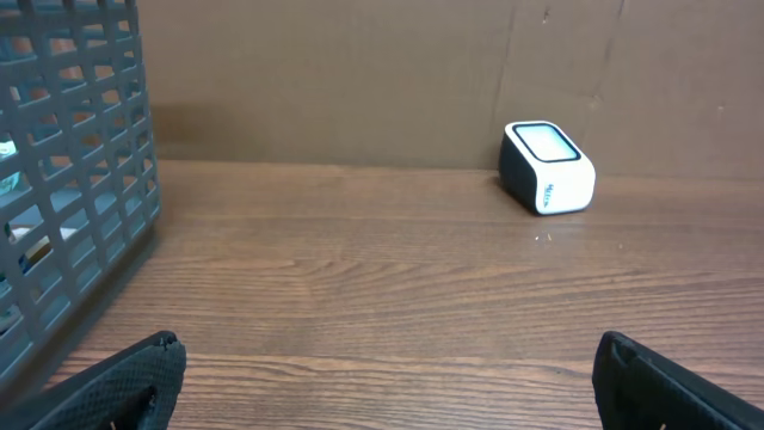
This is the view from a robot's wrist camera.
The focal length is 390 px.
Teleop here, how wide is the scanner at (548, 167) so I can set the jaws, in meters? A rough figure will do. approximately 0.12 meters
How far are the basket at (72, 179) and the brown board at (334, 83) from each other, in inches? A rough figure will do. approximately 15 inches
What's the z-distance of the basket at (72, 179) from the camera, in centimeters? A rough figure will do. approximately 27 centimeters
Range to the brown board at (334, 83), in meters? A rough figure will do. approximately 0.57 meters
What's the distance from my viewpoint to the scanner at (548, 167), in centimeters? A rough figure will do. approximately 48 centimeters
